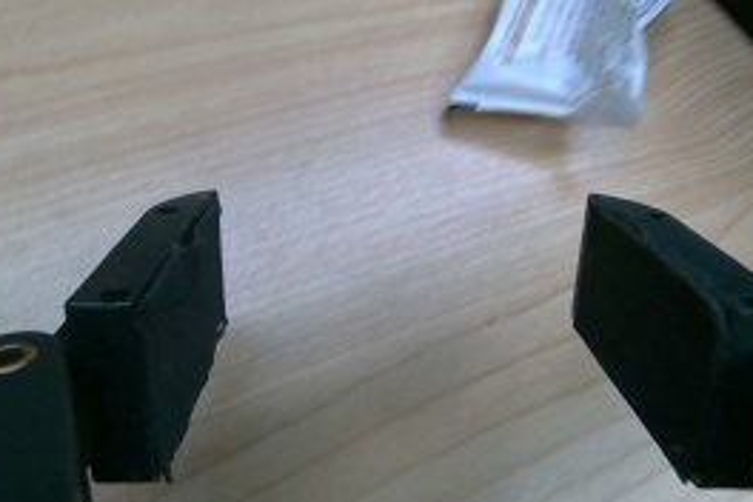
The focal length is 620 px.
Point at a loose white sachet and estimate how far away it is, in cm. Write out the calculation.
Pixel: (563, 32)
Edges: (495, 20), (646, 71)
Apparent span = √((646 − 495)² + (71 − 20)²) = 159 px
Actual span ≈ 3.8 cm
Depth = focal length × actual span / apparent span = 620 × 3.8 / 159 = 14.8 cm
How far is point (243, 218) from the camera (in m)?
0.131
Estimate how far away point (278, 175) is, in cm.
13.6
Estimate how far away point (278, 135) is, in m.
0.140
